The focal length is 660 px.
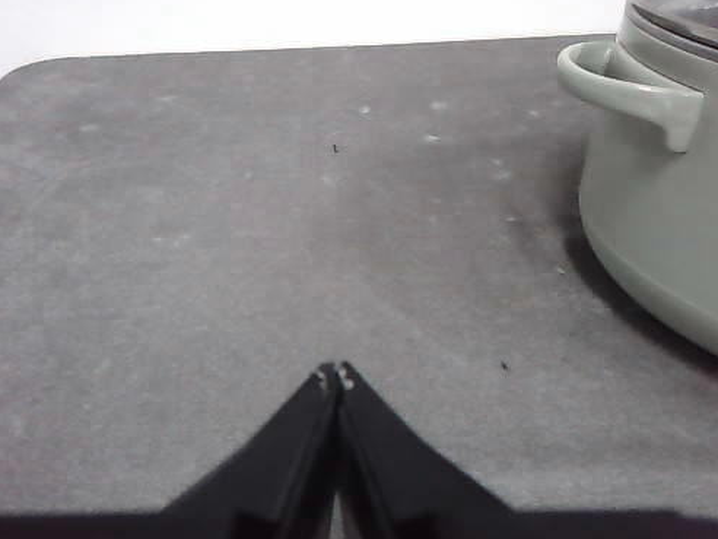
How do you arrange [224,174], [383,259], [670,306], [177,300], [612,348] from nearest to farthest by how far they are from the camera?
[670,306], [612,348], [177,300], [383,259], [224,174]

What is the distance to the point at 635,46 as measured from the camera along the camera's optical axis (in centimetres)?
29.2

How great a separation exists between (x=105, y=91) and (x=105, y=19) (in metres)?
0.123

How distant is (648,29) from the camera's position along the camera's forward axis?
28.4cm

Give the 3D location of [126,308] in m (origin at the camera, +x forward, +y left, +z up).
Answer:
(0.349, 0.124, -0.021)

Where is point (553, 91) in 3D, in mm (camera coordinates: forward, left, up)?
(609, -177, 163)

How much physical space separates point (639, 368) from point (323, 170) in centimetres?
26.3

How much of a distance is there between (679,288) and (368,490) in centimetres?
24.5

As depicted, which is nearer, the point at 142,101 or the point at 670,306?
the point at 670,306

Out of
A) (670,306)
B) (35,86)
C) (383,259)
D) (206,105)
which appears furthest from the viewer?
(35,86)

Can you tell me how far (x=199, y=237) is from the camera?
0.408 metres

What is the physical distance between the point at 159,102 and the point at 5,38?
0.252 m

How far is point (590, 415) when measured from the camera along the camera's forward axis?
28.4 cm

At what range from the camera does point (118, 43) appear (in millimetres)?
727

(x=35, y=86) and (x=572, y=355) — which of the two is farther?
(x=35, y=86)

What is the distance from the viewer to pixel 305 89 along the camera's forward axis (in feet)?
2.071

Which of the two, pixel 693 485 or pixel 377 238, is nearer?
pixel 693 485

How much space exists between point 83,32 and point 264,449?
2.447ft

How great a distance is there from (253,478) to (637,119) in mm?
260

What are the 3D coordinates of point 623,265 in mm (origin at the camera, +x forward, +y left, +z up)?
(318, -124, 2)

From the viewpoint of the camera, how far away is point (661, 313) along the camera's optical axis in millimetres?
306

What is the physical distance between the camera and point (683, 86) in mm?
262

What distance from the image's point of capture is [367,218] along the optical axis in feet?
1.391
